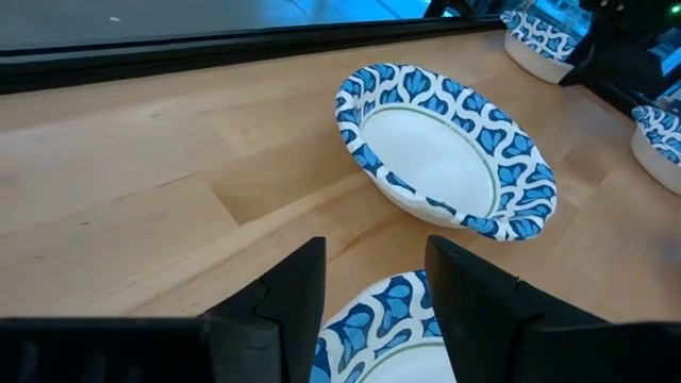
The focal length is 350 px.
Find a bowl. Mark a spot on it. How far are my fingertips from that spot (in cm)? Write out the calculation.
Where the fingertips would meet: pixel (375, 254), depth ≈ 11.0 cm
Bowl: pixel (450, 159), depth ≈ 30.1 cm
Forward = object depth - fingertip depth = 30.1 - 11.0 = 19.1 cm
Right of the fingertips ≈ 8.3 cm
Down from the fingertips ≈ -5.0 cm
Total distance = √(forward² + right² + down²) = √(19.1² + 8.3² + (-5.0)²) = 21.4 cm
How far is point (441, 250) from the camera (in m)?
0.09
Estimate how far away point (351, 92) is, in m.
0.25
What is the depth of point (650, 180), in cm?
42.8
